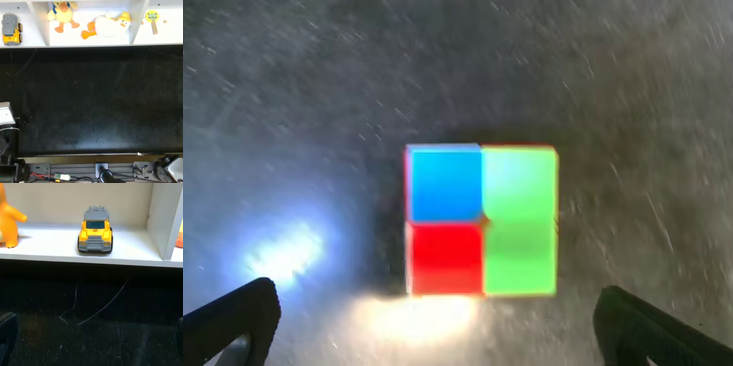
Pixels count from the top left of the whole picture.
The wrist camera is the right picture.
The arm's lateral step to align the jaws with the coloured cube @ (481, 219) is 1.4 centimeters to the right.
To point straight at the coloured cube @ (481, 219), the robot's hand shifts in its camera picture up.
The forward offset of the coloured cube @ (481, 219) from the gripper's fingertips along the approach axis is 1.7 centimeters.
